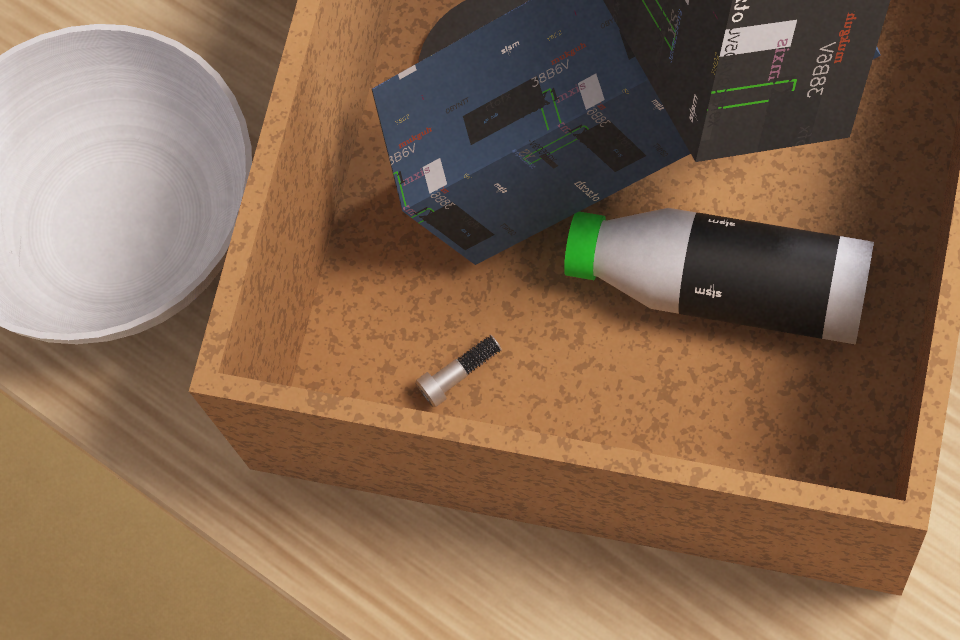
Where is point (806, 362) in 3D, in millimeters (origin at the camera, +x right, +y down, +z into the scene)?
(149, 19, 951)

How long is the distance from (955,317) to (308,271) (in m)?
0.303

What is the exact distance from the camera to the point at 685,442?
945mm

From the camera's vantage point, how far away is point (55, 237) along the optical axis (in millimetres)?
1011

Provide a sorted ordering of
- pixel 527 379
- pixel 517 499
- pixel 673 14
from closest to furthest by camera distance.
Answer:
1. pixel 673 14
2. pixel 517 499
3. pixel 527 379

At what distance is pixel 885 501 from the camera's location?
808 millimetres

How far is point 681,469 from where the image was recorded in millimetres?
820

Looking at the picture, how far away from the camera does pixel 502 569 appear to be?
937 millimetres

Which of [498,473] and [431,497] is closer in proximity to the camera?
[498,473]

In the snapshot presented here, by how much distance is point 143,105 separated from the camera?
3.328 ft

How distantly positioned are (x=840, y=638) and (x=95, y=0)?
1.594ft

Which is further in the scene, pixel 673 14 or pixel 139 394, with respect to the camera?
pixel 139 394

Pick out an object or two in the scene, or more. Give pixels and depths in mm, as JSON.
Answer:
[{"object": "bowl", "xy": [113, 181], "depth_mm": 1018}, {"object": "bottle", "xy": [727, 269], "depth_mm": 922}]

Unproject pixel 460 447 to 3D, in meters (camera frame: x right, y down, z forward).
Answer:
(-0.008, 0.051, 0.841)

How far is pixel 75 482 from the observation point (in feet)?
6.220

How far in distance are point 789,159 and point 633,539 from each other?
7.83 inches

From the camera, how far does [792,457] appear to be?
93.7 cm

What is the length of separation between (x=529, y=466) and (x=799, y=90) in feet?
0.606
